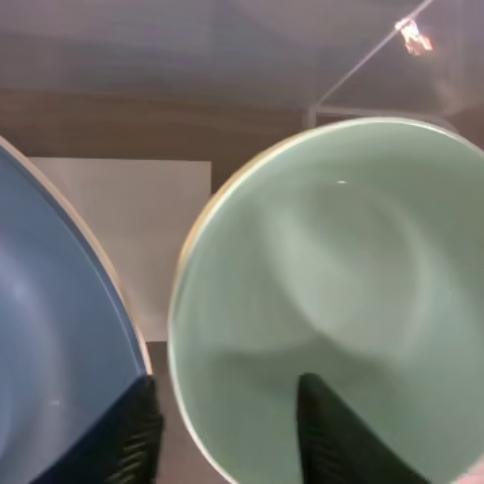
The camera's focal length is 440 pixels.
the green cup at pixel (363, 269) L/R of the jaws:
Right
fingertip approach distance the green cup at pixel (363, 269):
8.1 centimetres
